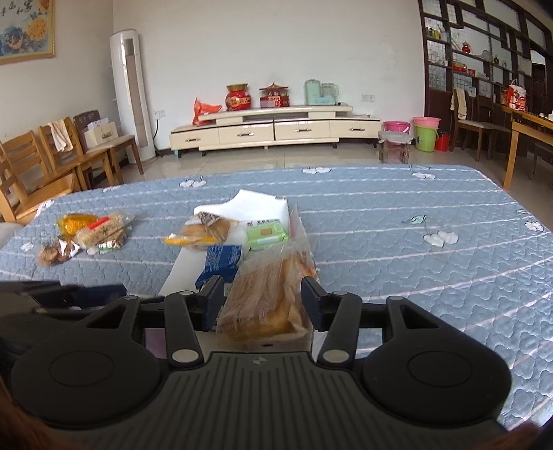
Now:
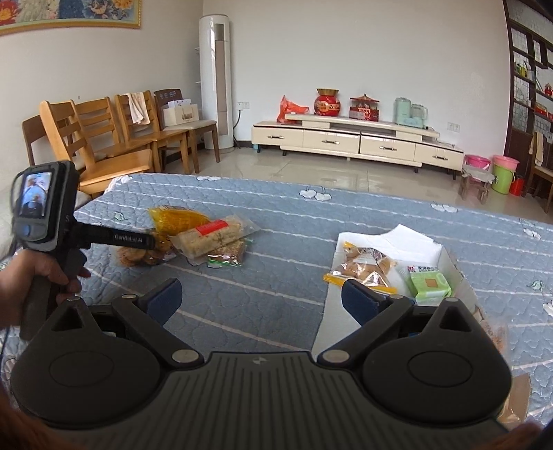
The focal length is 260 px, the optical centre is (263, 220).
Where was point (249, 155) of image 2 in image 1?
[171, 161]
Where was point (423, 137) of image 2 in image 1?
[337, 113]
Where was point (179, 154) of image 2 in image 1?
[104, 174]
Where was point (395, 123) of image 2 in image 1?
[307, 105]
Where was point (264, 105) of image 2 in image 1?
[179, 110]
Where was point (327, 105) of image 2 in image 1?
[237, 100]
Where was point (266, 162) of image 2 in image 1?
[187, 165]
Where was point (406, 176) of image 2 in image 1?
[325, 152]
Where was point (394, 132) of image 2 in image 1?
[307, 113]
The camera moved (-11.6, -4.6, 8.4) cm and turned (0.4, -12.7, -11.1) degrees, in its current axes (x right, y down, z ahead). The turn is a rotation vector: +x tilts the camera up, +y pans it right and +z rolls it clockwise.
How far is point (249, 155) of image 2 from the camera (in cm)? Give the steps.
In image 1: (171, 161)
Lens distortion: too large to triangulate
Depth ≈ 268.2 cm
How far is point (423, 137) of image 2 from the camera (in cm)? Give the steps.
In image 1: (337, 113)
Lens distortion: too large to triangulate
Depth ≈ 217.2 cm
